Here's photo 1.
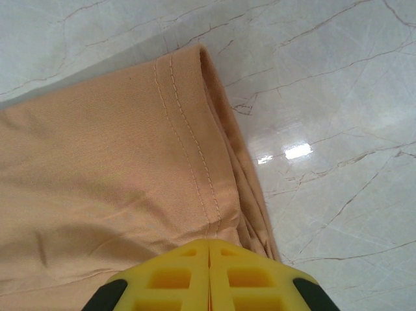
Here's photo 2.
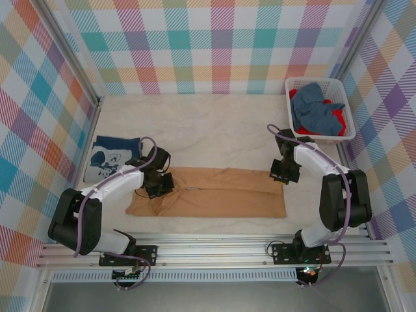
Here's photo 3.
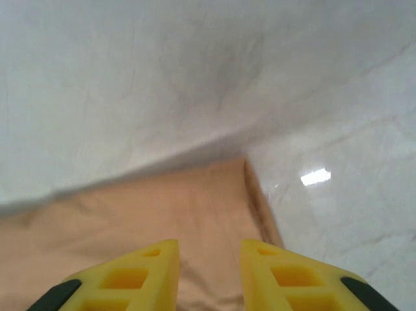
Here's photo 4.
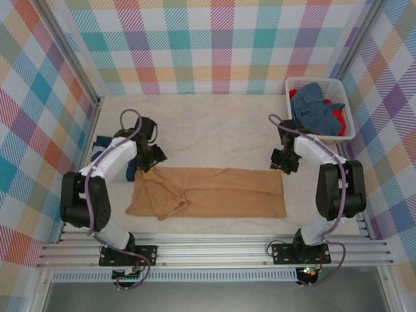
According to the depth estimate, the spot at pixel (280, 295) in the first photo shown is 2.2 inches from the camera.
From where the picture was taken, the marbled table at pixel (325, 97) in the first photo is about 4.4 inches away.
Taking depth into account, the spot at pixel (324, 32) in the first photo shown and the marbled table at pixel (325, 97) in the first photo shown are 1.0 inches apart.
